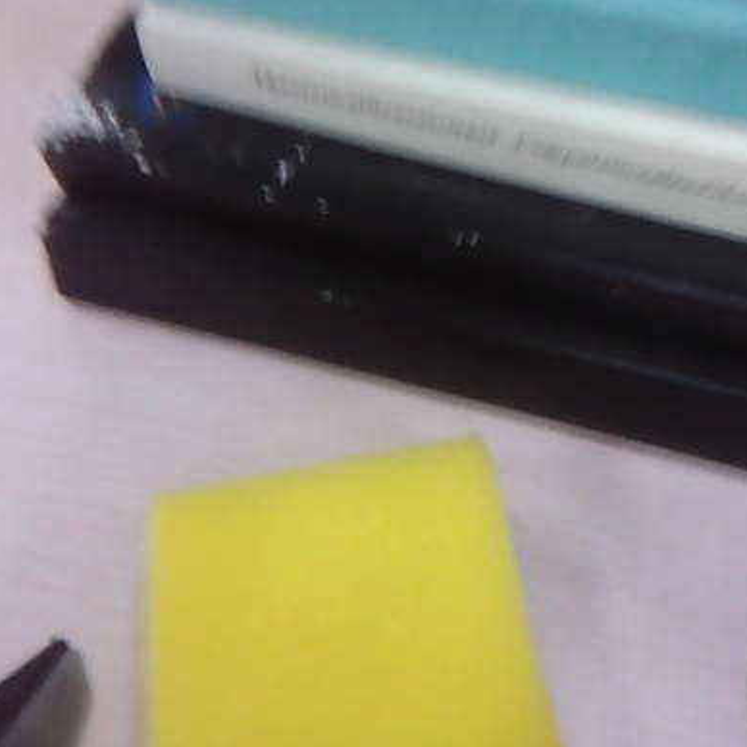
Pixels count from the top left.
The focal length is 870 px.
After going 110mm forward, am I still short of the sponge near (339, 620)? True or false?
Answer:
False
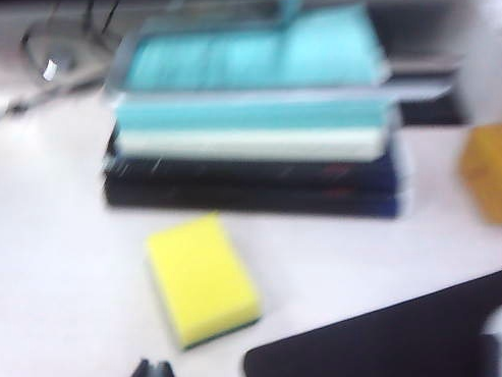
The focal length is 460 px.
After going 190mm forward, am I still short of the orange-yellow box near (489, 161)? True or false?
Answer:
True
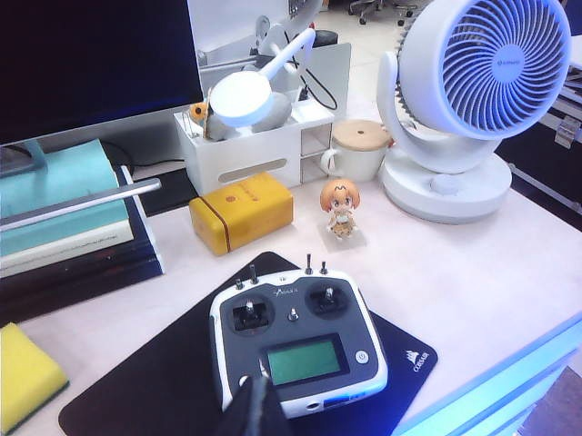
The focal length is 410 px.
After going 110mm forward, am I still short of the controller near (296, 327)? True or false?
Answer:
True
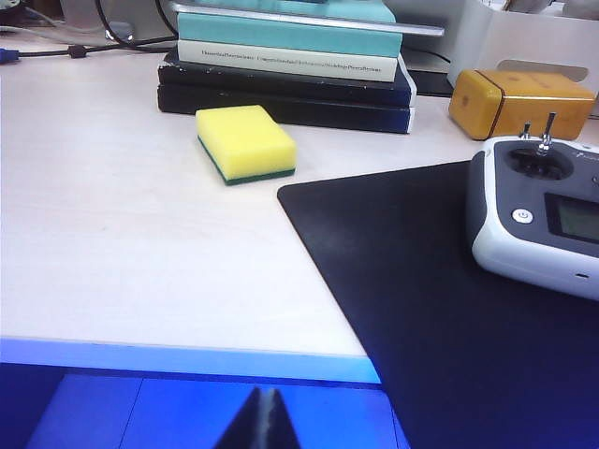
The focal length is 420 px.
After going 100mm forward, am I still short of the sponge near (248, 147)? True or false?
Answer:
True
